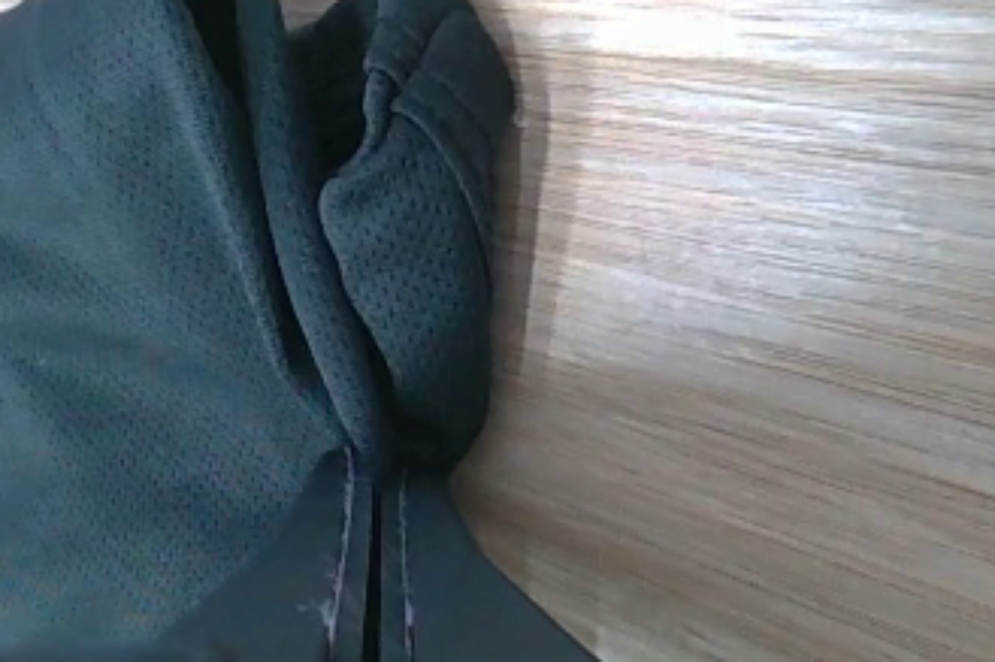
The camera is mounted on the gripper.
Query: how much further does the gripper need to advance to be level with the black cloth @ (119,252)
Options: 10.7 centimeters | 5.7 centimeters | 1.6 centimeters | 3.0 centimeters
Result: 3.0 centimeters
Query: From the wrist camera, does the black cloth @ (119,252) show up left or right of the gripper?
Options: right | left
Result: left
